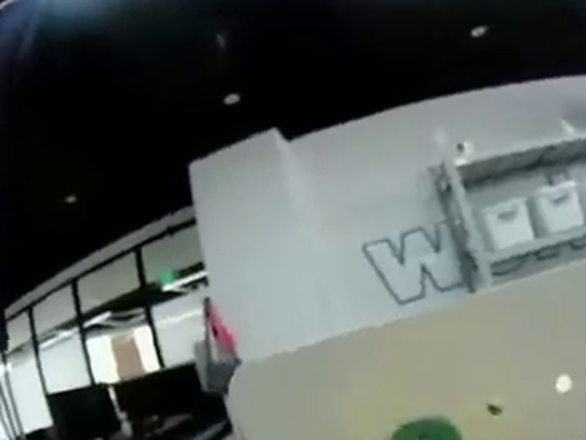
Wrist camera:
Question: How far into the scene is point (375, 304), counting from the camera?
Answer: ~248.8 centimeters

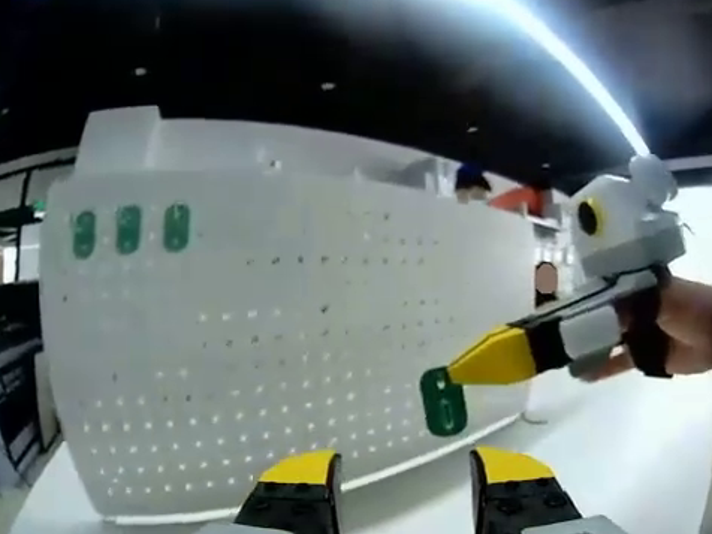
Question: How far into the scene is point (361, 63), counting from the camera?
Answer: ~211.6 centimeters

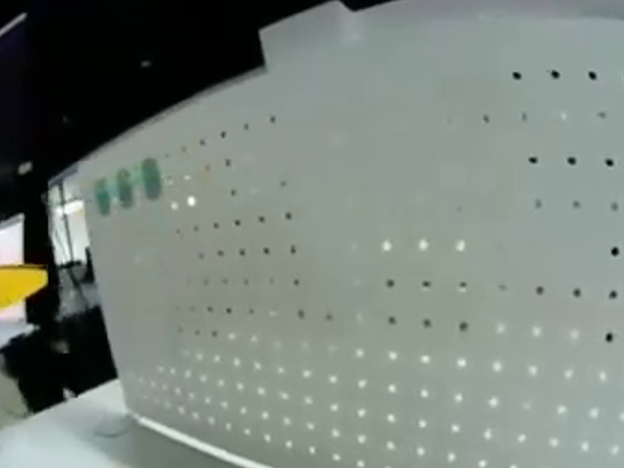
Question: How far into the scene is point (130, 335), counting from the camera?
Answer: ~43.8 centimeters

